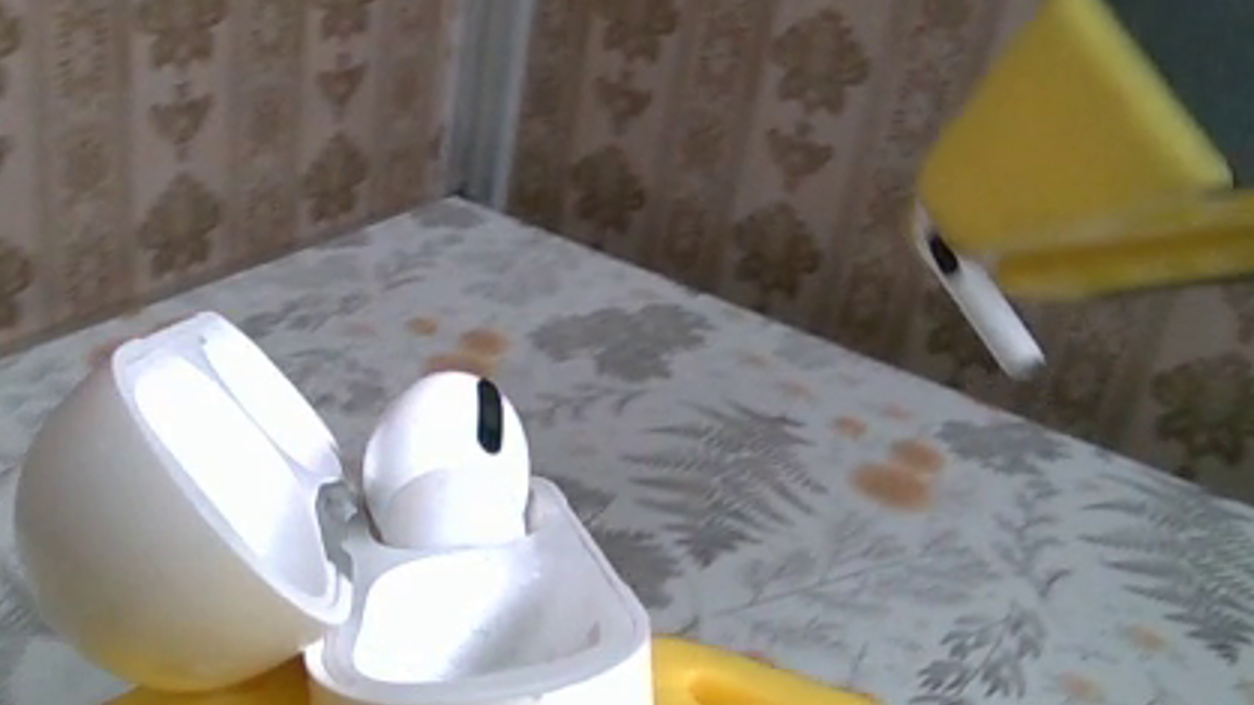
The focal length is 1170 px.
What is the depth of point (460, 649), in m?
0.072
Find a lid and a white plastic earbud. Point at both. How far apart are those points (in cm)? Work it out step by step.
Lid: at (175, 559), depth: about 6.2 cm
White plastic earbud: at (448, 463), depth: about 8.1 cm
Gap across the image: about 1.4 cm
Depth gap = 8.1 - 6.2 = 1.9 cm
Straight-line distance = sqrt(gap across the image^2 + depth gap^2) = sqrt(1.4^2 + 1.9^2) = 2.4 cm
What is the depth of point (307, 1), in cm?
77.0
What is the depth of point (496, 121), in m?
0.929
